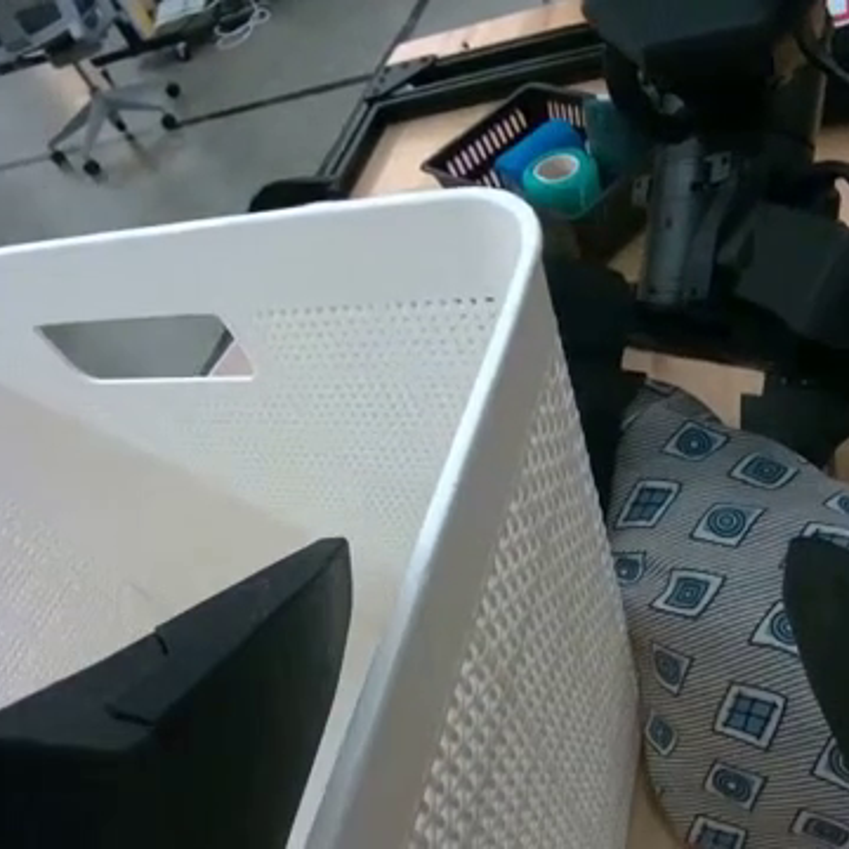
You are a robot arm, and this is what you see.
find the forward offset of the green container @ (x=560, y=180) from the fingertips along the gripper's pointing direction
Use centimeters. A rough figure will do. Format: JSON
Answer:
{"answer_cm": 38}
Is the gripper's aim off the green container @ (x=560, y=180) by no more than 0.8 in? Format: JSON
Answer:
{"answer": false}
